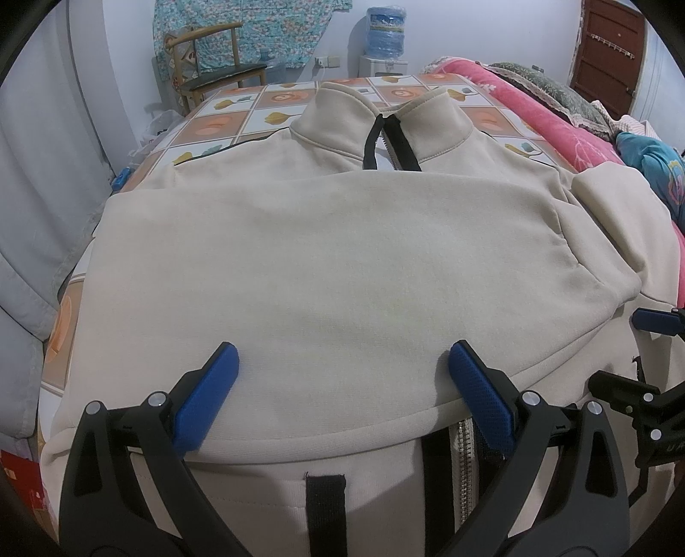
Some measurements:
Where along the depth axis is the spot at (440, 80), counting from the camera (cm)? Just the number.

39.1

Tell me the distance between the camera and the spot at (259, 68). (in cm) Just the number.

93.1

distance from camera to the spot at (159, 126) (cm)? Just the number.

113.2

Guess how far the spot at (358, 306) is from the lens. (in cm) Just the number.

12.8

